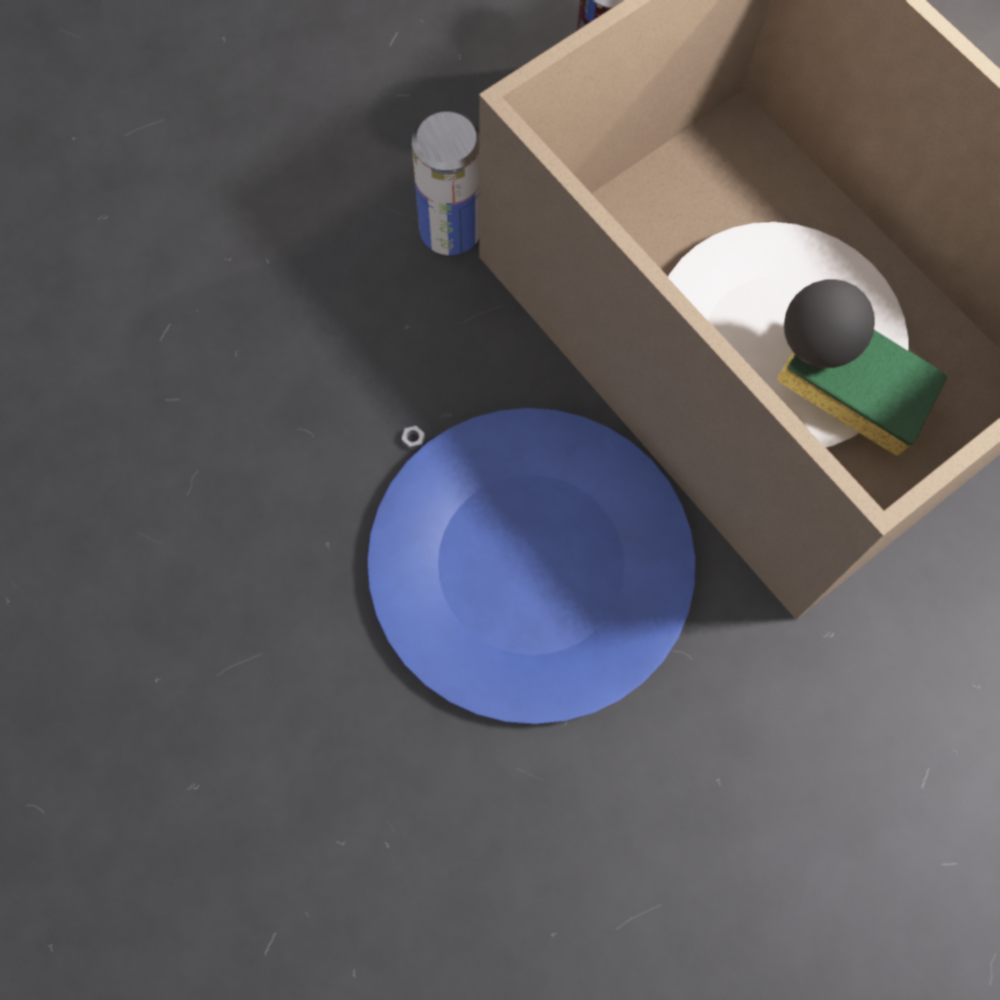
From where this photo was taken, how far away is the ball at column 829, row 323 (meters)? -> 0.905 m
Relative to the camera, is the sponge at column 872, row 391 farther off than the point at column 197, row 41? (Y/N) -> N
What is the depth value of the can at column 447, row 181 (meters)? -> 0.951 m
